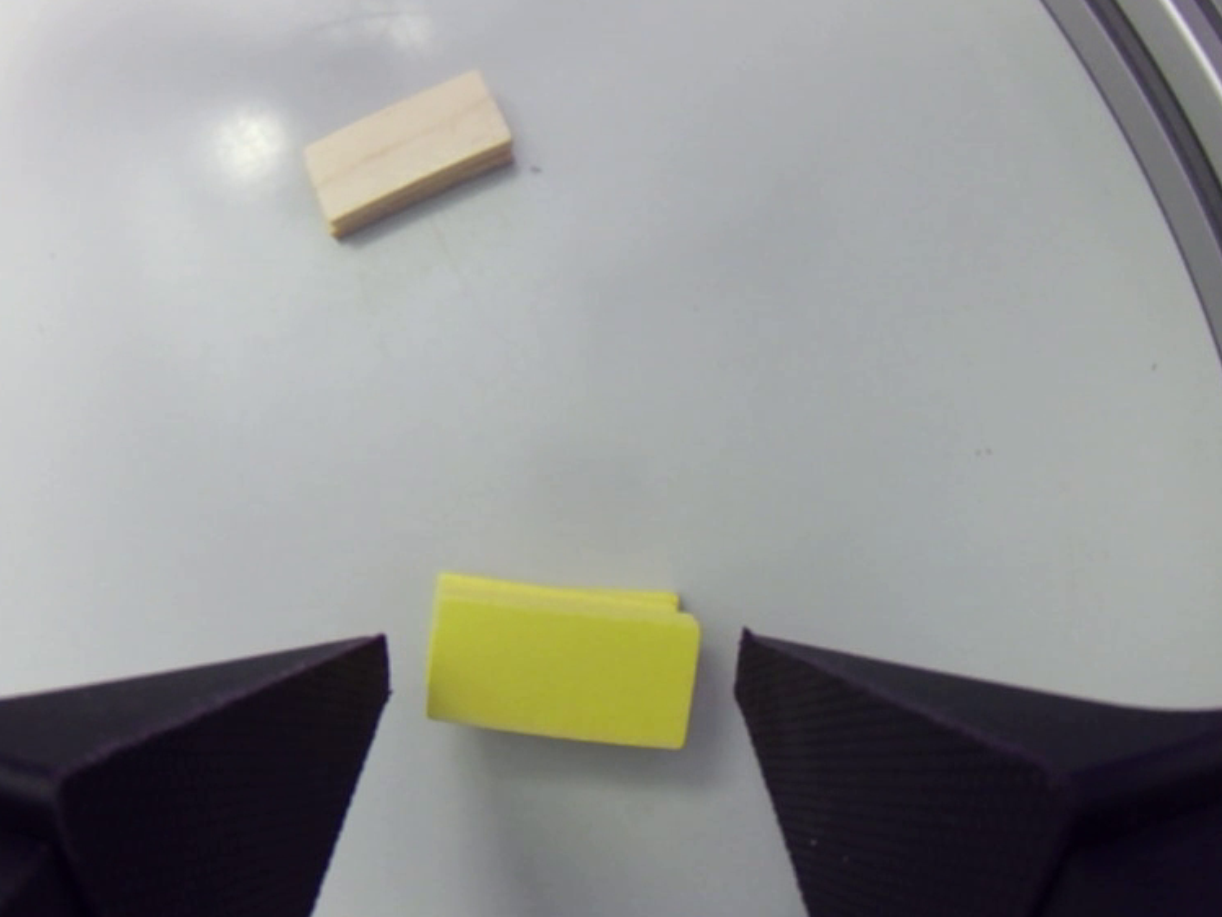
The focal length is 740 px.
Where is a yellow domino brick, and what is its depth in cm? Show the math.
Pixel: (563, 663)
Endpoints: (431, 647), (694, 674)
Span in the image = sqrt((694 - 431)^2 + (674 - 647)^2) = 264 px
Physical span ≈ 4.4 cm
Distance from the camera = focal length * physical span / span in the image = 740 * 4.4 / 264 = 12.3 cm
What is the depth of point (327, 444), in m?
0.14
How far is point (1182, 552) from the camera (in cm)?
13.0
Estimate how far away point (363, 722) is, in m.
0.11
